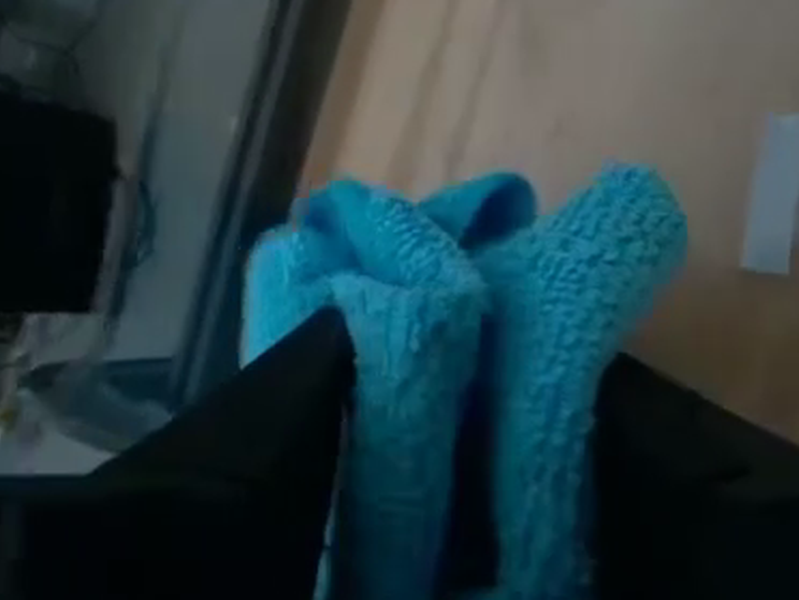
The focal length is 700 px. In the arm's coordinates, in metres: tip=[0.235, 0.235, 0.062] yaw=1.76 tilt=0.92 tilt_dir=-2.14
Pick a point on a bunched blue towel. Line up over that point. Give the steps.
Bunched blue towel: pixel (475, 353)
Going straight down, the gripper lands at: (641, 364)
Gap right in the picture ≈ 0.019 m (measured parallel to the ground, though from here the point appears left of the landing spot)
Gap up in the picture ≈ -0.002 m
Picture right, in the arm's axes = (cos(yaw), sin(yaw)) = (cos(1.76), sin(1.76)) = (-0.188, 0.982)
Picture up, in the arm's axes = (-sin(yaw), cos(yaw)) = (-0.982, -0.188)
Move = gap right · picture right + gap up · picture up = 0.019 · (-0.188, 0.982) + (-0.002) · (-0.982, -0.188) = (-0.002, 0.019) m
Goal = tip + move = (0.235, 0.235) + (-0.002, 0.019) = (0.233, 0.254) m
Distance to move = √((-0.002)² + 0.019²) = 0.019 m
Lined up before moving (within 0.02 m)? 0.019 < 0.02, so yes
